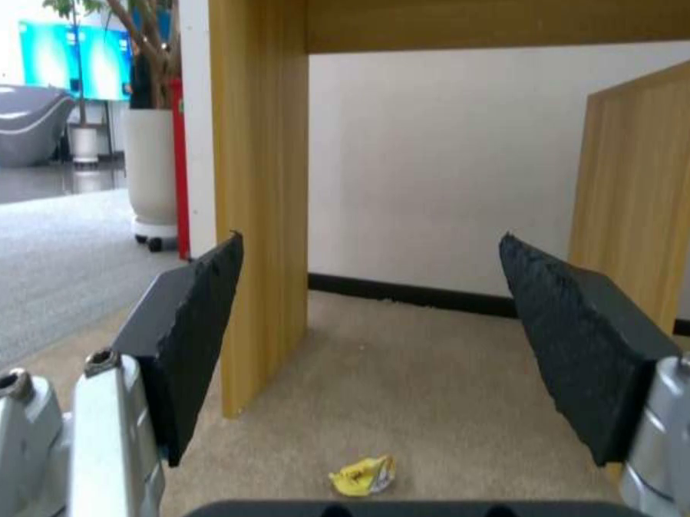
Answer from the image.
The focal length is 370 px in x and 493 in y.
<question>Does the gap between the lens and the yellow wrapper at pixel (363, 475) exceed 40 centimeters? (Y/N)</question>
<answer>Y</answer>
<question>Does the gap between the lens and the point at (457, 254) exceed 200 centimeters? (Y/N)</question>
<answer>N</answer>
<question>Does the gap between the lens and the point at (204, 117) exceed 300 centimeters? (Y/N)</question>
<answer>N</answer>
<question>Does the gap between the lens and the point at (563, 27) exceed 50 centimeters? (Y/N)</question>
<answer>Y</answer>
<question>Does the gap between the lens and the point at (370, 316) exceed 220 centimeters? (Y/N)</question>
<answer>N</answer>
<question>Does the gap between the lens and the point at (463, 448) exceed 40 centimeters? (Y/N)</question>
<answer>Y</answer>
